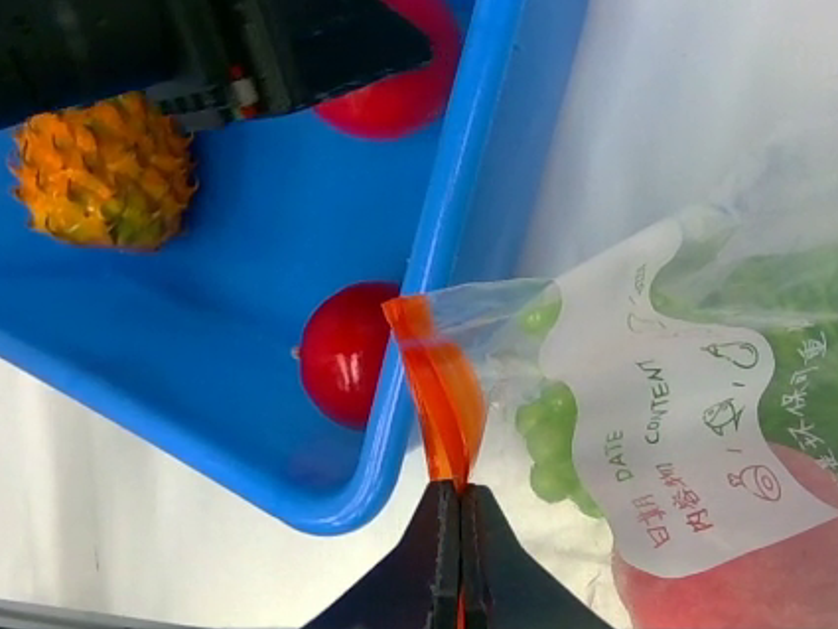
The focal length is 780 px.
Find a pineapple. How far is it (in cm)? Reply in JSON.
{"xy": [99, 172], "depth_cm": 43.3}
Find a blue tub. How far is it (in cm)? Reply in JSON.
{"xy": [174, 340], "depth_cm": 46.6}
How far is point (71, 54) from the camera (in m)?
0.264
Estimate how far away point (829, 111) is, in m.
0.328
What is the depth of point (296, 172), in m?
0.470
